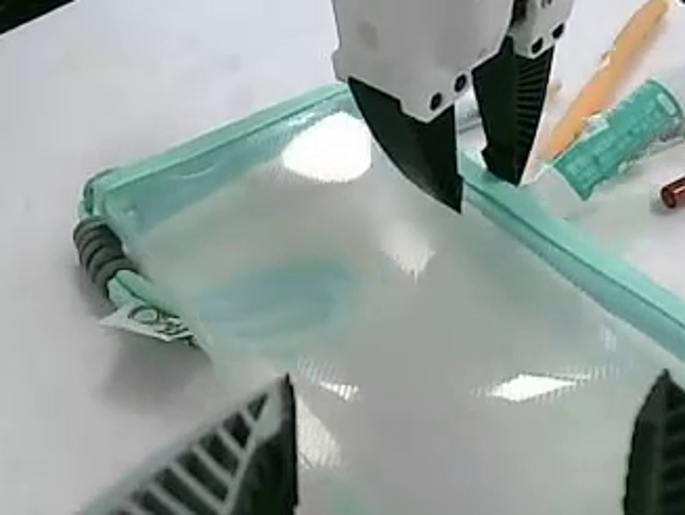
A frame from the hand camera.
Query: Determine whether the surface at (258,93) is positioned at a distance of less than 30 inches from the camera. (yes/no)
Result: yes
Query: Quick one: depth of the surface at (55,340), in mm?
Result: 337 millimeters
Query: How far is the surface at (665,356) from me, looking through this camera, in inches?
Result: 11.0 inches
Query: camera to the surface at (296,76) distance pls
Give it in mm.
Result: 433 millimeters
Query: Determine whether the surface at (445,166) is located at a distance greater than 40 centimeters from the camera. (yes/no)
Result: no
